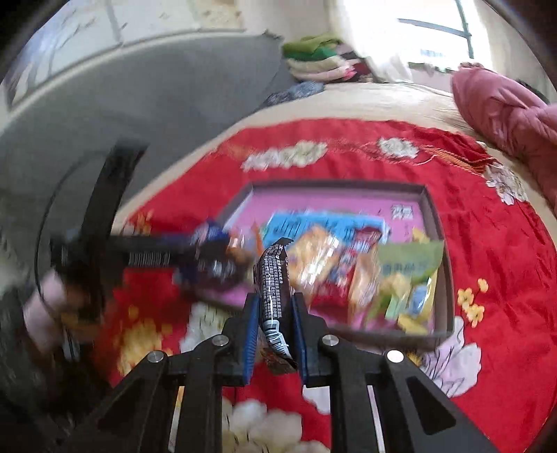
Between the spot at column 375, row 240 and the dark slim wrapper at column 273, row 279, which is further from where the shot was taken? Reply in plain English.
Depth comparison of the dark slim wrapper at column 273, row 279 and the spot at column 375, row 240: the farther is the spot at column 375, row 240.
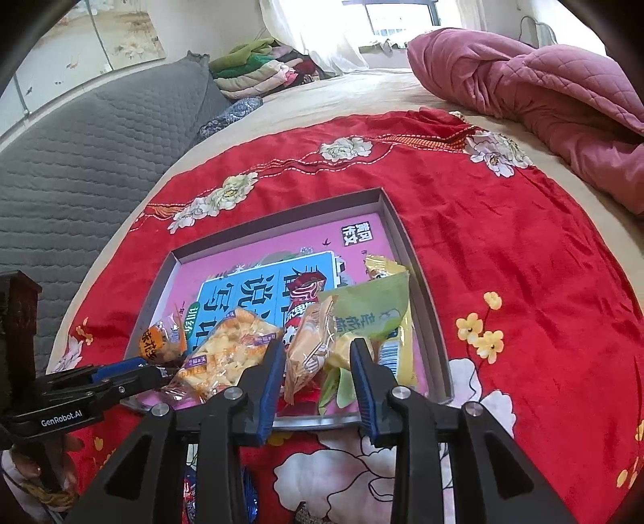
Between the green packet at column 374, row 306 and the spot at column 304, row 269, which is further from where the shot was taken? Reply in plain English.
Depth comparison of the spot at column 304, row 269 and the green packet at column 374, row 306: the farther is the spot at column 304, row 269.
